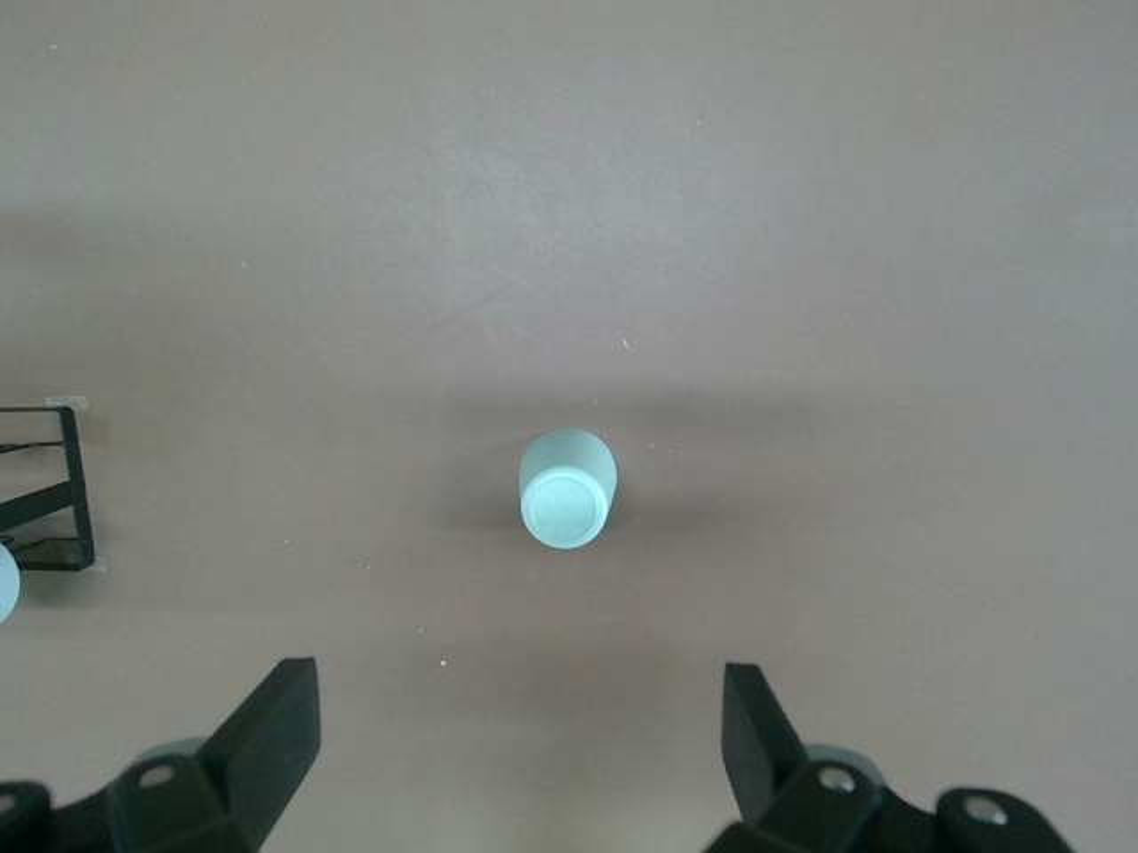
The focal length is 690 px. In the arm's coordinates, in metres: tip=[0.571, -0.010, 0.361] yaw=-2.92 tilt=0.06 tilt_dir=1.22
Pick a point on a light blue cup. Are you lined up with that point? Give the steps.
Light blue cup: at (566, 480)
Spot straight below the gripper: (569, 431)
Gap right in the image ≈ 0.001 m
Gap up in the image ≈ -0.020 m
Image right, in the arm's axes = (cos(yaw), sin(yaw)) = (cos(-2.92), sin(-2.92)) = (-0.976, -0.220)
Image up, in the arm's axes = (-sin(yaw), cos(yaw)) = (0.220, -0.976)
Move = gap right · image right + gap up · image up = 0.001 · (-0.976, -0.220) + (-0.020) · (0.220, -0.976) = (-0.005, 0.019) m
Goal = tip + move = (0.571, -0.010) + (-0.005, 0.019) = (0.566, 0.009) m
Length of the move = √((-0.005)² + 0.019²) = 0.01965 m
Lined up (within 0.02 m)? 0.01965 < 0.02, so yes
